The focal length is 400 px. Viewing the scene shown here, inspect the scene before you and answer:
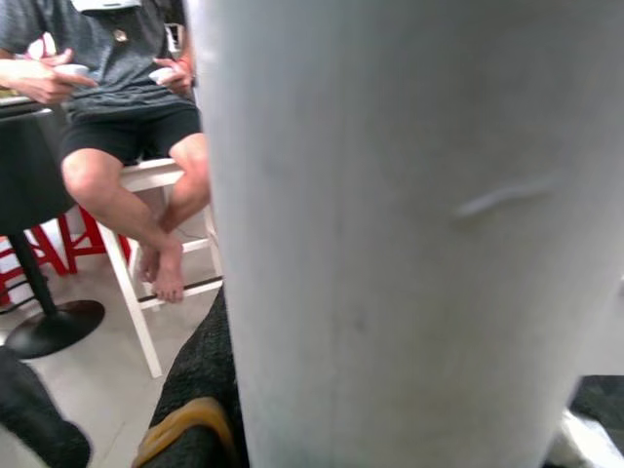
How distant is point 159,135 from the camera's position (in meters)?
1.03

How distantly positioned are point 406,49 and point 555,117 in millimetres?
18

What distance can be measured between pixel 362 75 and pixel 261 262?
27 millimetres

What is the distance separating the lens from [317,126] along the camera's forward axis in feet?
0.15

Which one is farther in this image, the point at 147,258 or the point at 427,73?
the point at 147,258

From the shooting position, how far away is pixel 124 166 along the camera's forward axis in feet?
3.25

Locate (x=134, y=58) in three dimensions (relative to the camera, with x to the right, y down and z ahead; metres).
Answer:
(-0.480, -0.465, 1.048)

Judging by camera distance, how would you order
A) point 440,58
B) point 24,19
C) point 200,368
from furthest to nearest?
point 24,19
point 200,368
point 440,58

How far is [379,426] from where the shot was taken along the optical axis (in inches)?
2.17

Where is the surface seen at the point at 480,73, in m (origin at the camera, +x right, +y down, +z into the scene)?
(0.018, -0.016, 0.041)

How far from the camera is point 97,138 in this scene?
95.6 centimetres

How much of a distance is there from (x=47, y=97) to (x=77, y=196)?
0.24 m

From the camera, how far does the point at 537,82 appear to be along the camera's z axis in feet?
0.14

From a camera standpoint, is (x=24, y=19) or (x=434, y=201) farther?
(x=24, y=19)

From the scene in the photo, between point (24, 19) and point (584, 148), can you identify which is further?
point (24, 19)

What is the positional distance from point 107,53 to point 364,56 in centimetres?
119.5

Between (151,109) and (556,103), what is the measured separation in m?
1.12

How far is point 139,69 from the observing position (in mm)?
1055

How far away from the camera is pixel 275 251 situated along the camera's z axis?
5.2 cm

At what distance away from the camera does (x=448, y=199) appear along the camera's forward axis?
0.148 feet

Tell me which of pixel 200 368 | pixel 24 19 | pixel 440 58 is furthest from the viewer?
pixel 24 19

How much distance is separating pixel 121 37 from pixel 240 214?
119.4 cm

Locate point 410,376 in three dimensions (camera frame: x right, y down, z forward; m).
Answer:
(0.013, 0.019, 0.052)
